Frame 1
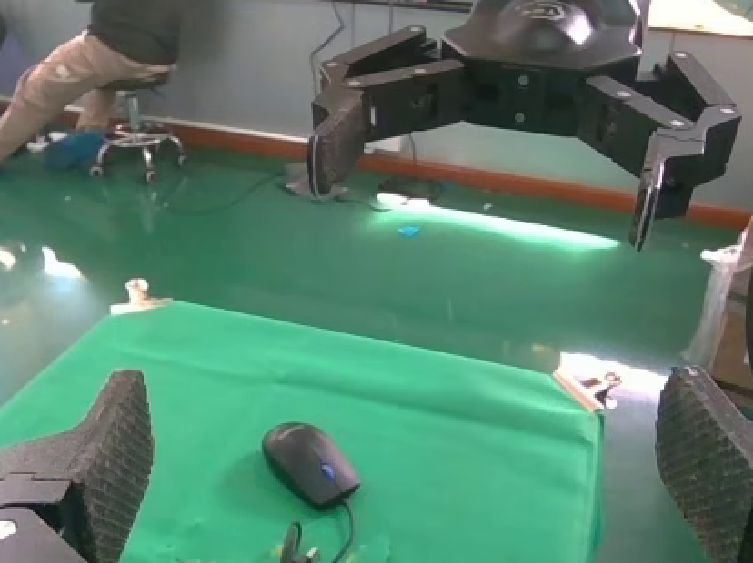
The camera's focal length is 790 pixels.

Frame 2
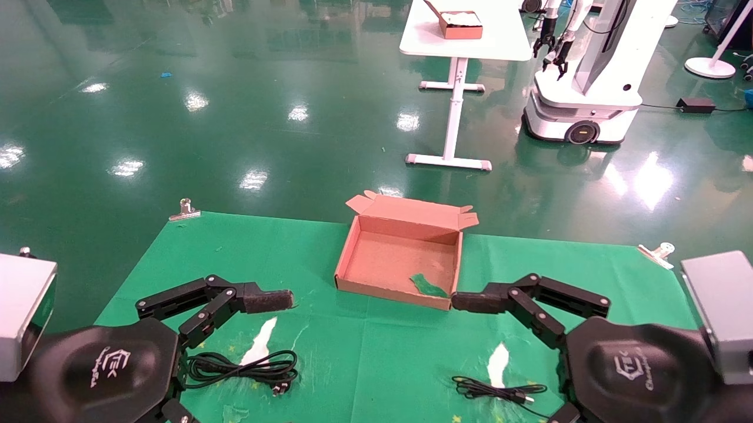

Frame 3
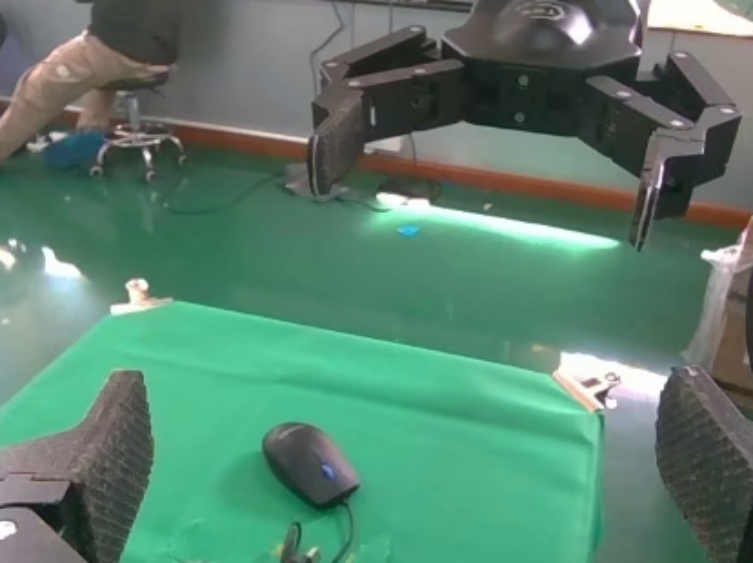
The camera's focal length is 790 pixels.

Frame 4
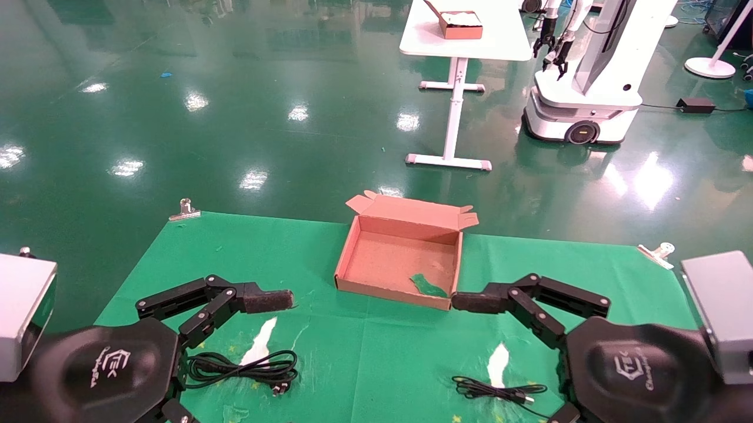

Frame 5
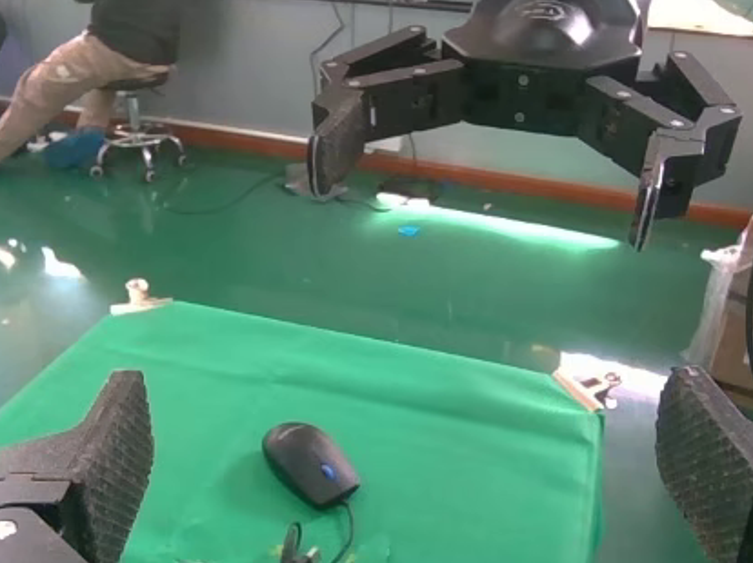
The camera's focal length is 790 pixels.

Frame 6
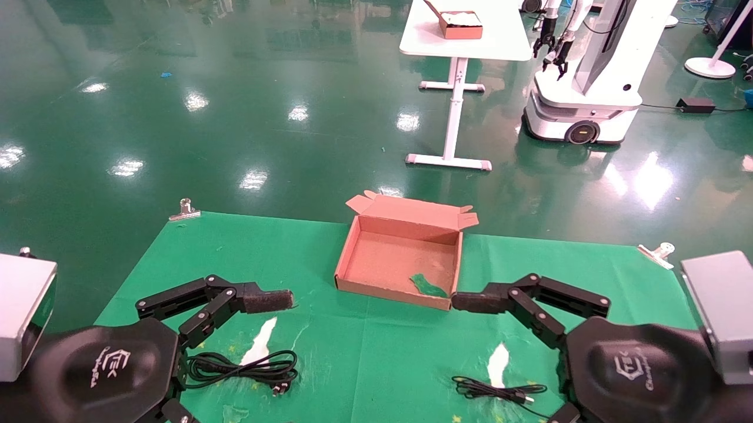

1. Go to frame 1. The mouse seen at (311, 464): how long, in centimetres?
9.7 centimetres
